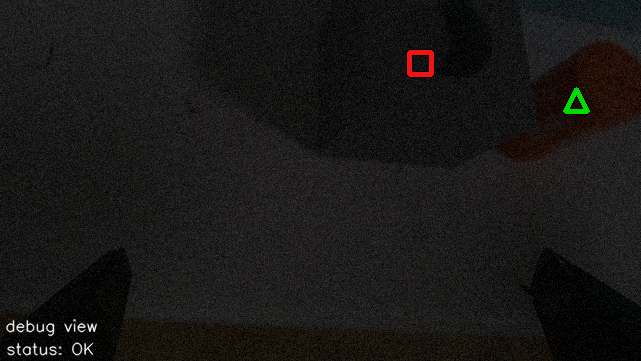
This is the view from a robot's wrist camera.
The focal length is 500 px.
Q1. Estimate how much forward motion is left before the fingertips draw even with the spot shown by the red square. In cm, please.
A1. 16.6 centimeters.

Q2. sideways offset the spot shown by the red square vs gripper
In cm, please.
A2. Right by 6.5 centimeters.

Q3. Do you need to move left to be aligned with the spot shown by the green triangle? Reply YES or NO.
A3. NO.

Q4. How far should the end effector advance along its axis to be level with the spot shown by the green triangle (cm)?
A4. 16.3 centimeters.

